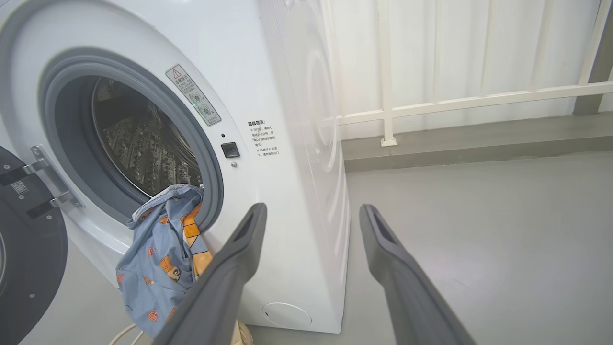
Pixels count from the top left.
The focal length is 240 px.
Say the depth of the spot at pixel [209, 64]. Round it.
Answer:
25 centimeters
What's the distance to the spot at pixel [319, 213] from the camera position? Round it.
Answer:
38 centimeters
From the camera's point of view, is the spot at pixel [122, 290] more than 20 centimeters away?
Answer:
Yep
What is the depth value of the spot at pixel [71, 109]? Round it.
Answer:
38 centimeters
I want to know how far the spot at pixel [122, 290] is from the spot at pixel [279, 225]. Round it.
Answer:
31 centimeters
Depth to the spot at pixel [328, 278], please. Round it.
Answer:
41 centimeters
